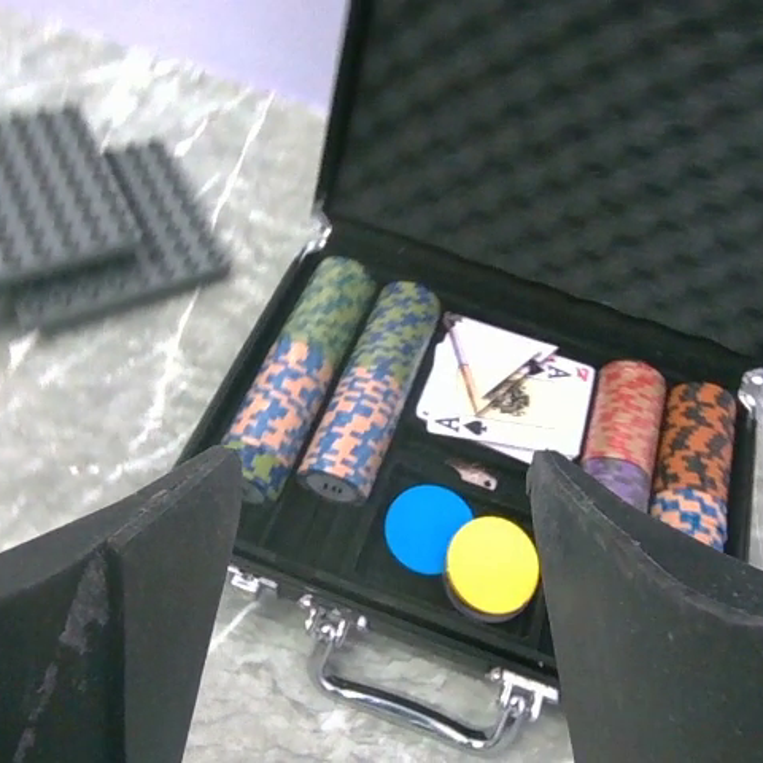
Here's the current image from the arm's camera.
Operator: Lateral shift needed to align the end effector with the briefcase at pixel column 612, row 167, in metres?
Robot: 0.120 metres to the right
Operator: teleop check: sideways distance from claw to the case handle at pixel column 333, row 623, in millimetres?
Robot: 30 millimetres to the left
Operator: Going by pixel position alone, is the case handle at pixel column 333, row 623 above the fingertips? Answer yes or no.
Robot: no
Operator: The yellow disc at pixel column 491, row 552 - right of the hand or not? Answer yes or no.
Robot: yes
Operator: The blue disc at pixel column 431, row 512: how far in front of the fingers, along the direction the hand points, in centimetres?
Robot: 10.6 centimetres
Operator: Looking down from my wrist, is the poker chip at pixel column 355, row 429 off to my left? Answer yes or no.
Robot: yes
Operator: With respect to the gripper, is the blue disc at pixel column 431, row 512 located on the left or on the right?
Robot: right
